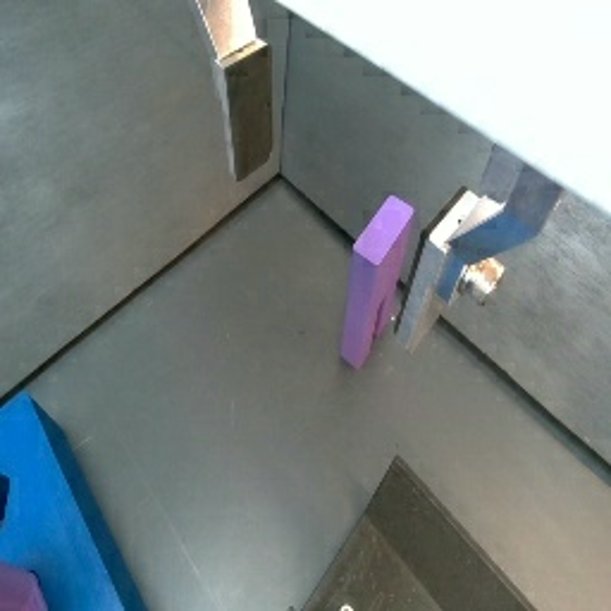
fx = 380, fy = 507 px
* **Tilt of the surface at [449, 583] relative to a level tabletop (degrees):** 51
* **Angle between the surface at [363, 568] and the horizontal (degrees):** 2
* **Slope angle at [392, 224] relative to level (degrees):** 0
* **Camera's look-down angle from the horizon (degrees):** 52
